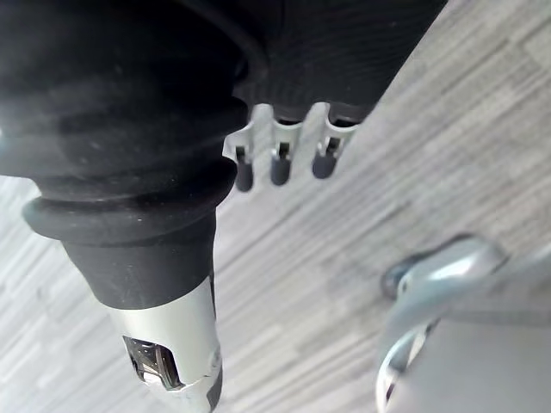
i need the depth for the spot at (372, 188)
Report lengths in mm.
518 mm, roughly.
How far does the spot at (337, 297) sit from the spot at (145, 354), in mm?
Around 512 mm.
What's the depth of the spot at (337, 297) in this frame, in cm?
I'd estimate 54.4 cm.
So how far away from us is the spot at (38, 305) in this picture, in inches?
Roughly 34.5 in.
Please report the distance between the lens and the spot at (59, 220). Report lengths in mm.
About 55 mm from the camera.
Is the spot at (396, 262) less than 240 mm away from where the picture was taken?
nope
